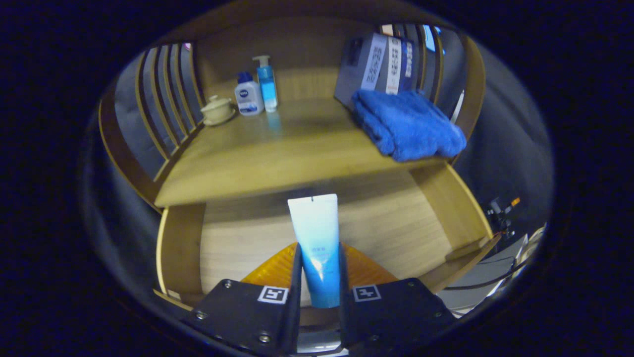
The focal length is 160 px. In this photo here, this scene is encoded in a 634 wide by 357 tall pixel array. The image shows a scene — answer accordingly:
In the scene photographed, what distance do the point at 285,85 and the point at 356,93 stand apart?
239 mm

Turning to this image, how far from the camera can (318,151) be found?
232 mm

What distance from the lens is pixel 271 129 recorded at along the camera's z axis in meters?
0.287

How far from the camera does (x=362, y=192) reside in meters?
0.318

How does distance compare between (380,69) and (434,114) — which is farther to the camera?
(380,69)

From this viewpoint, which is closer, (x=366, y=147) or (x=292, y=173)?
(x=292, y=173)

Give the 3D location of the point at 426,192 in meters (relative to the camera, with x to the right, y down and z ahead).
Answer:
(0.228, 0.018, 0.299)

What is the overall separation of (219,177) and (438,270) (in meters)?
0.399

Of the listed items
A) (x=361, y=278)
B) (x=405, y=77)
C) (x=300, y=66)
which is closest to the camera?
(x=361, y=278)

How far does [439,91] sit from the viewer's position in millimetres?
207

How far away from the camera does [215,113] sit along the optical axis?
29.3 centimetres

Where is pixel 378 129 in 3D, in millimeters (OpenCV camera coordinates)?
(82, -92, 210)

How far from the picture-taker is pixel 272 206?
0.295 metres

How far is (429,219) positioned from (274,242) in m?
0.298

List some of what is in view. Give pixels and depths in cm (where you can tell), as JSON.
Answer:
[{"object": "pulled-open wooden drawer", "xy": [396, 223], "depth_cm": 26.9}, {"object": "dark box", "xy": [376, 64]}, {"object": "cream lidded cup", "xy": [217, 110], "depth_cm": 28.8}, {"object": "folded blue towel", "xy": [406, 124], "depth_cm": 18.9}, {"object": "white bottle", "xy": [248, 94], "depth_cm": 30.0}, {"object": "white-and-blue tube", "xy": [315, 243], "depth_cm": 12.3}]

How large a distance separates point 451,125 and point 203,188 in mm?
411

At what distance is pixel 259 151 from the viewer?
0.769ft

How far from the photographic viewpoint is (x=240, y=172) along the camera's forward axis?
0.202 meters
